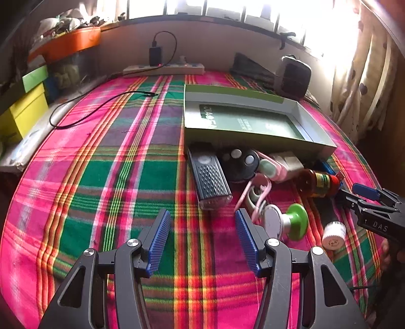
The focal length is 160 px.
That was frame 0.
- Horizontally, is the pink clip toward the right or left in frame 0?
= right
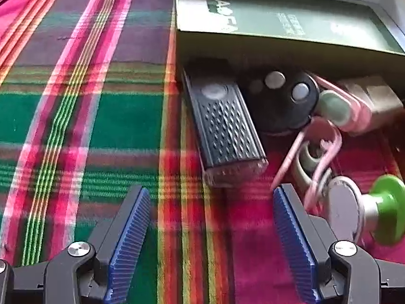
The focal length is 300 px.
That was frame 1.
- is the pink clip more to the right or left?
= right
